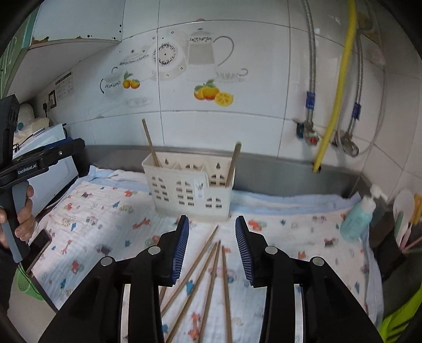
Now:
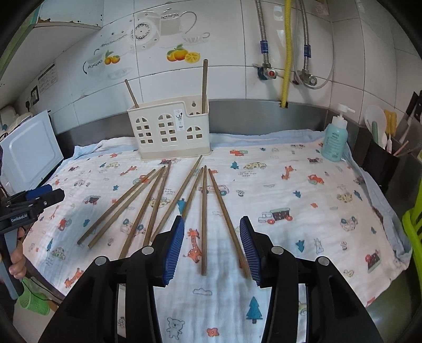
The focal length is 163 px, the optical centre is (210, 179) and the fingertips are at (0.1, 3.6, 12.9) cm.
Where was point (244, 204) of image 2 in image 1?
[247, 296]
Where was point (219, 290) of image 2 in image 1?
out of view
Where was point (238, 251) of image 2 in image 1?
[228, 338]
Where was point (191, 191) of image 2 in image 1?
[201, 272]
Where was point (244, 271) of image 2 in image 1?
out of view
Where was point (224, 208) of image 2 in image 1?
[227, 297]
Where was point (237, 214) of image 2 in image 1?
[237, 305]
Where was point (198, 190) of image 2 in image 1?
[208, 271]
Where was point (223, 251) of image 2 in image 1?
[216, 336]
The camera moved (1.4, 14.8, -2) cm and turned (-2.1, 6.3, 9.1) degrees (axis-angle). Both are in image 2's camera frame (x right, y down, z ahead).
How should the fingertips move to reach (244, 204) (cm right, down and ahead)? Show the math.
Same point in image 1: (247, 296)
Lens distortion: too large to triangulate
Depth ~ 26.5 cm
Right of the camera ~ 5.7 cm
Down from the camera ~ 4.2 cm
Offset = (right, down, depth) - fingertips = (5.7, 4.2, 26.5) - (0.1, 3.6, 12.9) = (5.6, 0.6, 13.6) cm
Is that point where the fingertips would close? no
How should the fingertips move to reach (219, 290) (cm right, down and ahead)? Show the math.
Same point in image 1: out of view, so can't triangulate
Depth ~ 15.7 cm
Right of the camera ~ 1.1 cm
Down from the camera ~ 12.9 cm
Offset = (right, down, depth) - fingertips = (1.1, 12.9, 15.7) - (0.1, 3.6, 12.9) = (1.0, 9.3, 2.8) cm
Is that point where the fingertips would close? no
